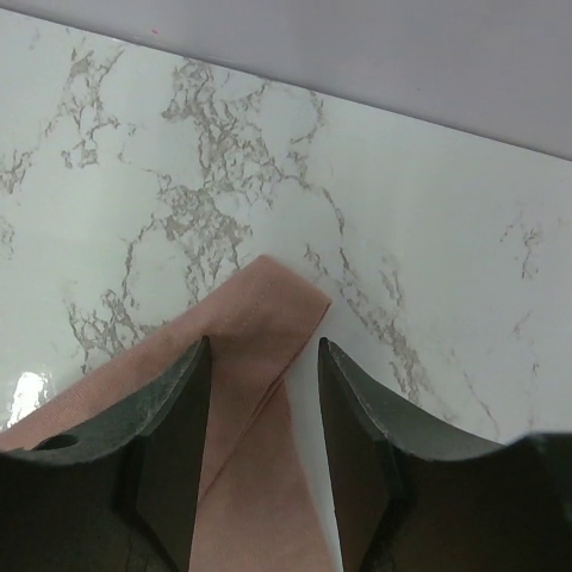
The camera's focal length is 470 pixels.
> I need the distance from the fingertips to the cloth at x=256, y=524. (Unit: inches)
about 2.3 inches
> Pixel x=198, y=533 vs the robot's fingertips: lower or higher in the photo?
lower
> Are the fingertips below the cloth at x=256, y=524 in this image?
no
